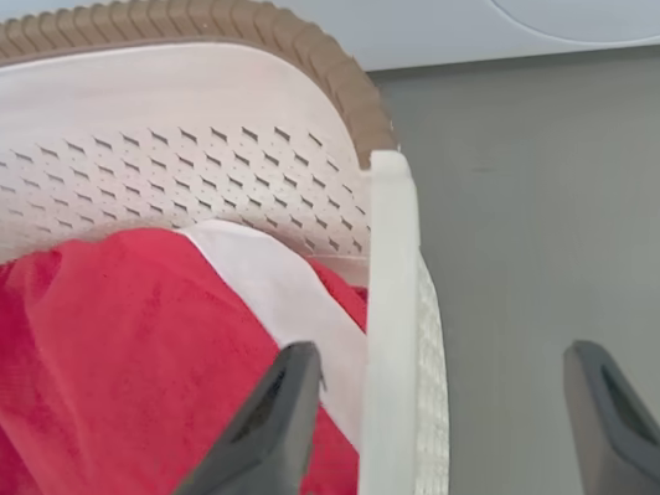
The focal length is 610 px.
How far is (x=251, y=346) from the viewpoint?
23.7 centimetres

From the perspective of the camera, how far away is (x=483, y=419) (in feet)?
0.830

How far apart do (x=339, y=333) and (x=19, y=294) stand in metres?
0.140

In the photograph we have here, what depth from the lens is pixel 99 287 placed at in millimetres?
257

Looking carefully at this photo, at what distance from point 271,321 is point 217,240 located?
4.1 centimetres

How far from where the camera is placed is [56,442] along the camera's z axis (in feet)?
0.816

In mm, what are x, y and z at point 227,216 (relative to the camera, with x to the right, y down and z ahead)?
(-40, -12, 256)

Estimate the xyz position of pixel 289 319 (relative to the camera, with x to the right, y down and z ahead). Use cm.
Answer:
(-1.5, 2.8, 23.7)

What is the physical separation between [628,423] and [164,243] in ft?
0.675

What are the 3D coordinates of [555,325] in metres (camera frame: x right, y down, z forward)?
(0.096, 0.034, 0.250)

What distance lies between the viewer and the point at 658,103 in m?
0.253

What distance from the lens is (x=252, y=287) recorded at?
0.244m

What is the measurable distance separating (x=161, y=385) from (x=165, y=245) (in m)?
0.054

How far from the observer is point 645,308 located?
23.9 cm

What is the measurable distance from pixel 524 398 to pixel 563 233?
0.074 metres

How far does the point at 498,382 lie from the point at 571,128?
11.7 centimetres

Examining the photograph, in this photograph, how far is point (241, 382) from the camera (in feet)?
0.770

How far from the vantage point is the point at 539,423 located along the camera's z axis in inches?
9.63
